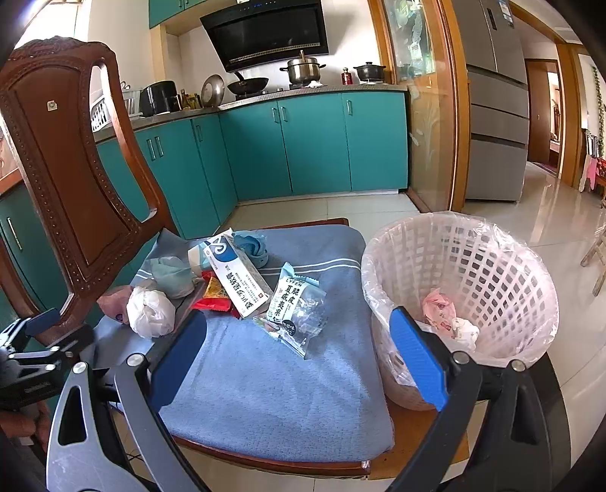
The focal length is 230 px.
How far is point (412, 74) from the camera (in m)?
1.039
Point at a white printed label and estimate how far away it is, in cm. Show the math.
Pixel: (289, 289)
Edge pixels: (277, 322), (294, 279)
Span in the image = √((294 - 277)² + (322 - 279)²) = 46 px
Real span ≈ 4.9 cm
Distance from the camera = focal length · real span / span in the image = 230 · 4.9 / 46 = 24.5 cm
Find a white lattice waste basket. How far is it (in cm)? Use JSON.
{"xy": [497, 282], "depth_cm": 28.3}
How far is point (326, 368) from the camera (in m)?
0.209
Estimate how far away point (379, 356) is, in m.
0.234
